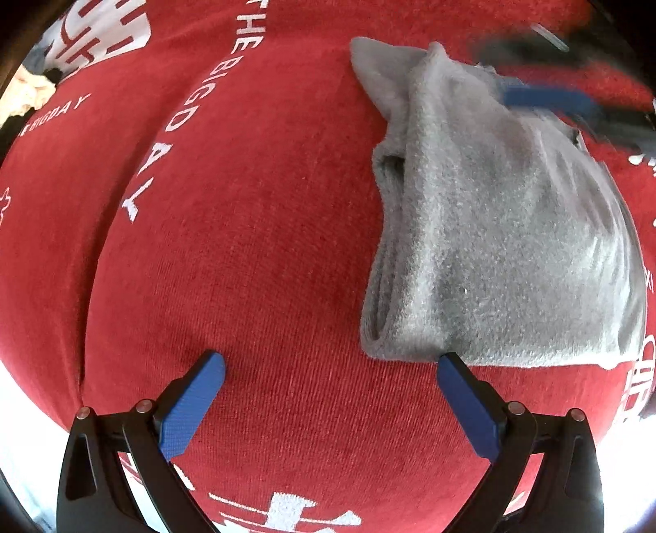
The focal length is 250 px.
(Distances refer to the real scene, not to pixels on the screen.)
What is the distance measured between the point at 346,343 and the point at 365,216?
6.1 cm

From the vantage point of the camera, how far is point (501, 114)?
120mm

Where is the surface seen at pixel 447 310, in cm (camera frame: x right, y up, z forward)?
(5.3, -1.4, 10.6)

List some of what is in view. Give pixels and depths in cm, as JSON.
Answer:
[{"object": "red cloth", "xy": [246, 230], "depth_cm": 11.6}, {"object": "folded grey garment", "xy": [500, 230], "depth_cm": 11.0}]

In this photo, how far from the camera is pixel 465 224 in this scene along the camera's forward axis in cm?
10.9

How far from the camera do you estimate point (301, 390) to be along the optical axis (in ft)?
0.351

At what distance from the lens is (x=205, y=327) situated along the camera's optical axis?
108mm

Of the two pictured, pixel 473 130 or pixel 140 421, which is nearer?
pixel 140 421

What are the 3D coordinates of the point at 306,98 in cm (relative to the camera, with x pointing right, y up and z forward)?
(-1.6, 11.7, 13.4)

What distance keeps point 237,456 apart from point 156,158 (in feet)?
0.625

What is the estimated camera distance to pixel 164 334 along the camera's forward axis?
10.6cm

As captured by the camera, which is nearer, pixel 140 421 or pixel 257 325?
pixel 140 421

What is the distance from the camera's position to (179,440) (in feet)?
0.203

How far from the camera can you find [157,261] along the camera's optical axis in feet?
0.369

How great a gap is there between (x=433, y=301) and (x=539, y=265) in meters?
0.077

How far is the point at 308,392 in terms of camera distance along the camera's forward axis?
0.107 metres

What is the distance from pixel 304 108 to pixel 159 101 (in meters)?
0.144
